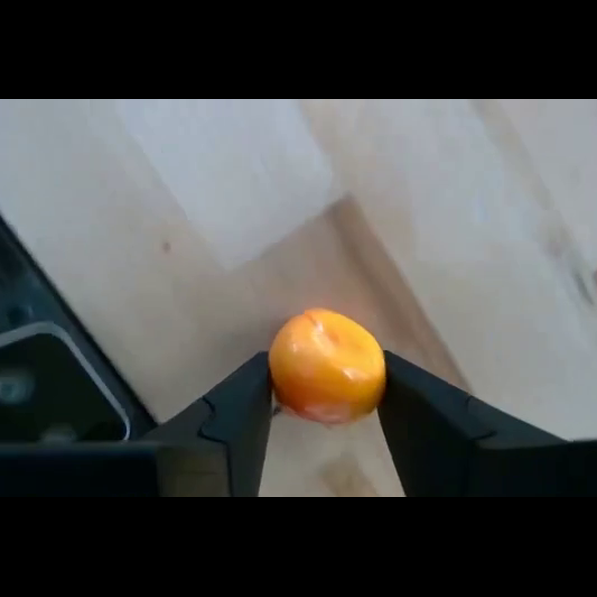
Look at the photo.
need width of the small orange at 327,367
2.8 cm wide.
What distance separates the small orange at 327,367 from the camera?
The camera is 8.4 cm from the small orange at 327,367.
